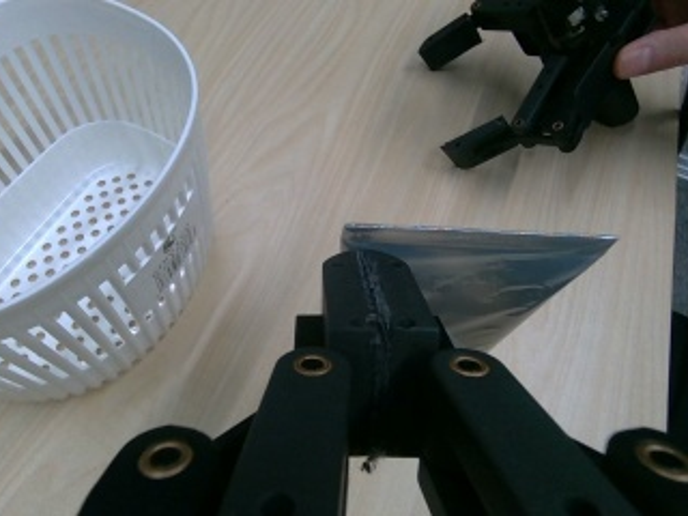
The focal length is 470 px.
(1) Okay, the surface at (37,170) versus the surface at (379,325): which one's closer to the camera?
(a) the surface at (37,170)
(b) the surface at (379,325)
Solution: (b) the surface at (379,325)
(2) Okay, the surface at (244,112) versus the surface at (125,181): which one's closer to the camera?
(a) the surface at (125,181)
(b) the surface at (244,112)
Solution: (a) the surface at (125,181)
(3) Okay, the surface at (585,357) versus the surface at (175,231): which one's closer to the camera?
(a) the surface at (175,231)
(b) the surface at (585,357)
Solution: (a) the surface at (175,231)
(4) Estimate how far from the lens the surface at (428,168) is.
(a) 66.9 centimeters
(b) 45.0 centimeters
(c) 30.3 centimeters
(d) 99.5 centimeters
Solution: (c) 30.3 centimeters
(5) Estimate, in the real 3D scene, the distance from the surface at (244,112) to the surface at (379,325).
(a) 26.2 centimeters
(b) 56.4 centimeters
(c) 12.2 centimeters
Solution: (a) 26.2 centimeters
